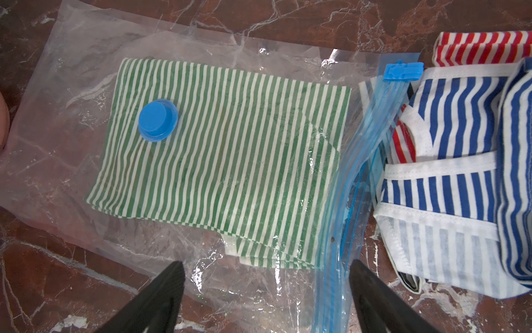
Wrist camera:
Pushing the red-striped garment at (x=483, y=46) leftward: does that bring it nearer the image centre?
yes
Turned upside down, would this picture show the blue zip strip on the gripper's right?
no
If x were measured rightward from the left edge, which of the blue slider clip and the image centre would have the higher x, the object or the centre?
the object
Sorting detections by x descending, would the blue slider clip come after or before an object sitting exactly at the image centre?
before
